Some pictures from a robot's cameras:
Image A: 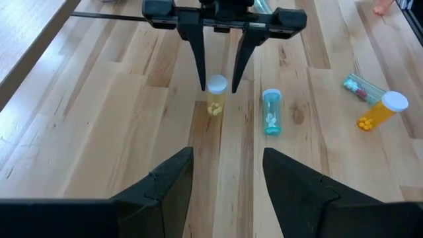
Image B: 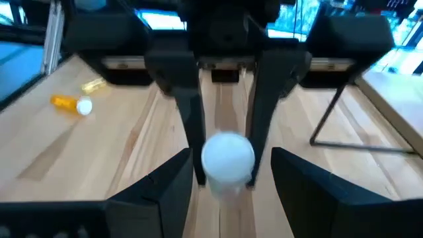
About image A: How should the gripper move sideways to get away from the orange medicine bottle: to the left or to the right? Left
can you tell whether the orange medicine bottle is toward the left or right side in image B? Left
